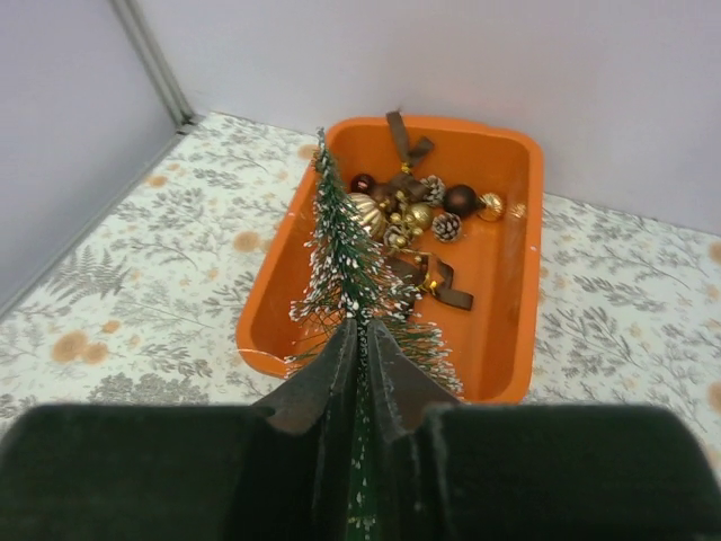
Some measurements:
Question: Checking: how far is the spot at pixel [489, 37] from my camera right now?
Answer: approx. 50.1 cm

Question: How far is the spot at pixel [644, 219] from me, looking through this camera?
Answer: approx. 60.0 cm

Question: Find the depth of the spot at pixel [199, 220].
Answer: approx. 67.3 cm

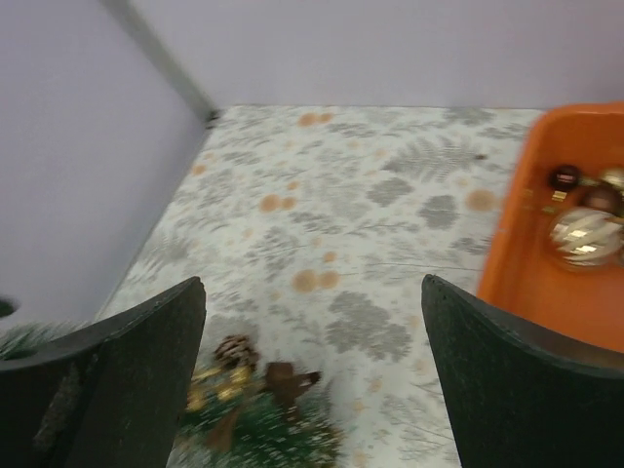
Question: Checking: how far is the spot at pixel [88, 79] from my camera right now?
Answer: approx. 70.2 cm

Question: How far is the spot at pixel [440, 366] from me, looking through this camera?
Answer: approx. 13.0 cm

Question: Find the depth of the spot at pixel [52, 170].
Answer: approx. 67.9 cm

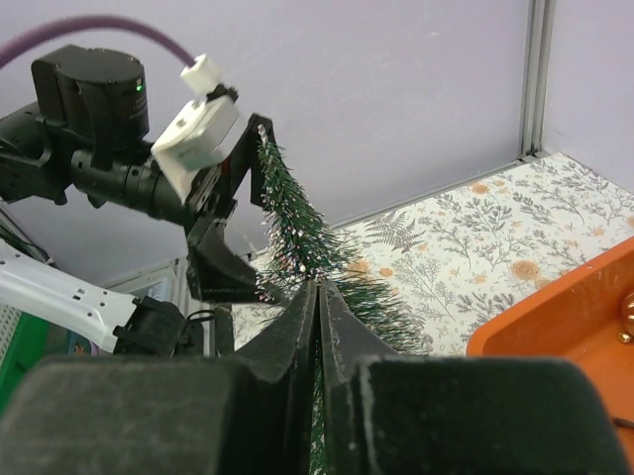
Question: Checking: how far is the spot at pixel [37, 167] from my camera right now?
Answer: approx. 29.6 cm

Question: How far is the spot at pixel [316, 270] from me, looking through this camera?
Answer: approx. 15.5 cm

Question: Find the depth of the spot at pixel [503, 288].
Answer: approx. 56.6 cm

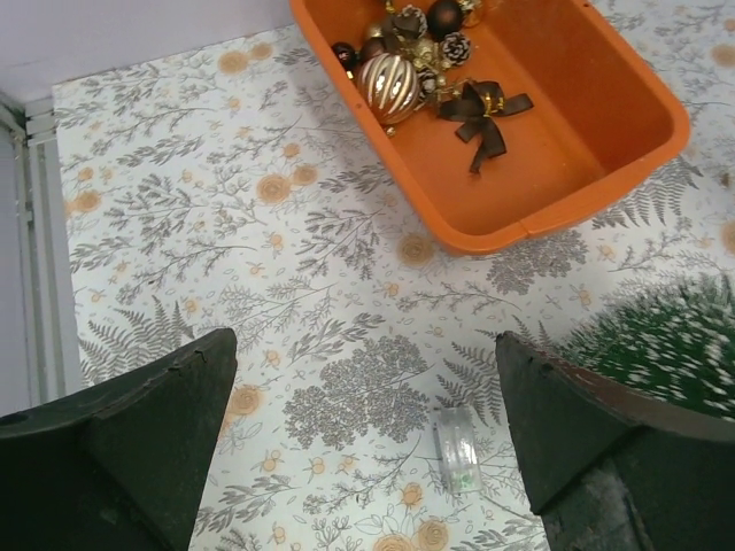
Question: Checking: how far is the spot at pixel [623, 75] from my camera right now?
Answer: approx. 45.5 cm

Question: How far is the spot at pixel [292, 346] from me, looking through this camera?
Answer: approx. 46.9 cm

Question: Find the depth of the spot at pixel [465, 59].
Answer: approx. 55.5 cm

